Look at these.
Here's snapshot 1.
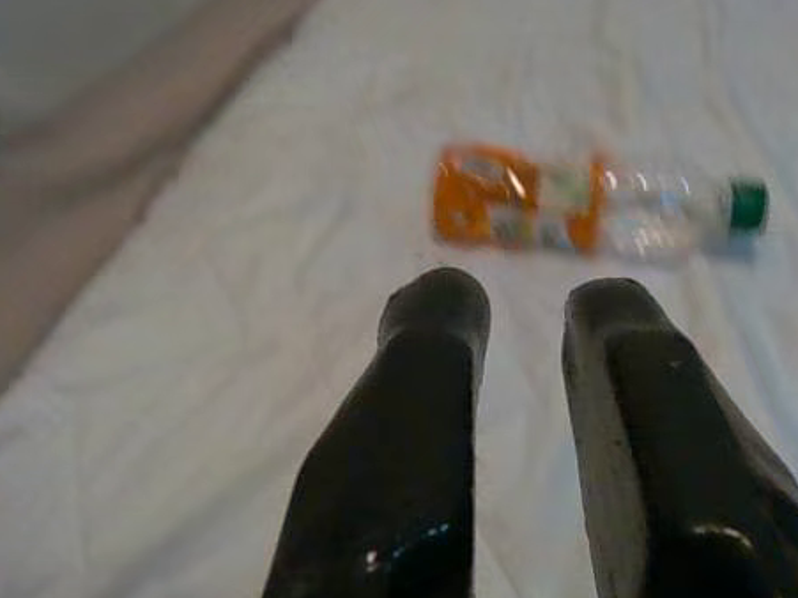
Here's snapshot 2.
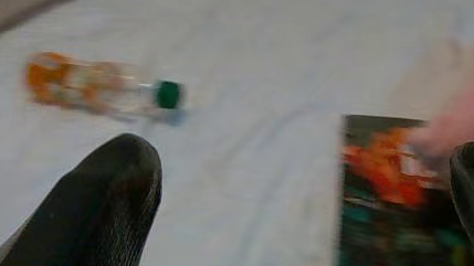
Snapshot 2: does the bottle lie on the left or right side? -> left
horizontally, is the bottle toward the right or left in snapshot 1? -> right
